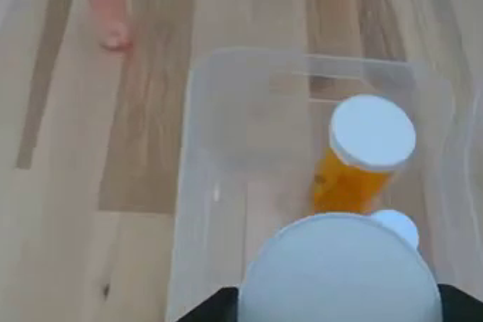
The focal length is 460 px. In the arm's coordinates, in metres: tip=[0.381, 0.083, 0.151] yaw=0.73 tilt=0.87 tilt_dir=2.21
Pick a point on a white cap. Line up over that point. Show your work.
White cap: pixel (340, 307)
Going straight down, the gripper lands at: (315, 301)
Offset right in the picture: about 0.004 m
Offset up in the picture: about -0.005 m
Picture right, in the arm's axes = (cos(yaw), sin(yaw)) = (cos(0.73), sin(0.73)) = (0.745, 0.667)
Picture up, in the arm's axes = (-sin(yaw), cos(yaw)) = (-0.667, 0.745)
Move = offset right * picture right + offset up * picture up = 0.004 * (0.745, 0.667) + (-0.005) * (-0.667, 0.745) = (0.006, -0.001) m
Target = tip + move = (0.381, 0.083) + (0.006, -0.001) = (0.387, 0.082) m
Length of the move = sqrt(0.006^2 + (-0.001)^2) = 0.006 m
Lined up before the move (within 0.02 m)? 0.006 < 0.02, so yes
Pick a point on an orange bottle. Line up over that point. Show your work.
Orange bottle: pixel (371, 126)
Going straight down, the gripper lands at: (315, 301)
Offset right in the picture: about 0.049 m
Offset up in the picture: about 0.121 m
Picture right, in the arm's axes = (cos(yaw), sin(yaw)) = (cos(0.73), sin(0.73)) = (0.745, 0.667)
Picture up, in the arm's axes = (-sin(yaw), cos(yaw)) = (-0.667, 0.745)
Move = offset right * picture right + offset up * picture up = 0.049 * (0.745, 0.667) + 0.121 * (-0.667, 0.745) = (-0.044, 0.123) m
Target = tip + move = (0.381, 0.083) + (-0.044, 0.123) = (0.337, 0.206) m
Length of the move = sqrt((-0.044)^2 + 0.123^2) = 0.131 m
Lined up before the move (within 0.02 m)? 0.131 >= 0.02, so no
